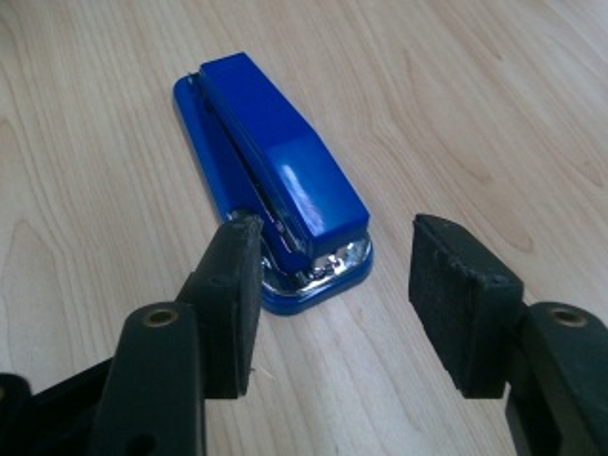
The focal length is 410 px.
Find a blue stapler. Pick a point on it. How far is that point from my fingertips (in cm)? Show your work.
Where the fingertips would meet: pixel (337, 259), depth ≈ 11.2 cm
Blue stapler: pixel (276, 179), depth ≈ 15.1 cm
Forward = object depth - fingertip depth = 15.1 - 11.2 = 3.9 cm
Right of the fingertips ≈ -1.9 cm
Down from the fingertips ≈ -2.6 cm
Total distance = sqrt(forward^2 + right^2 + down^2) = sqrt(3.9^2 + (-1.9)^2 + (-2.6)^2) = 5.1 cm
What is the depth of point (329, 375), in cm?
17.3
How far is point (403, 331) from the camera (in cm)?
18.3
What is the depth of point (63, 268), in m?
0.181
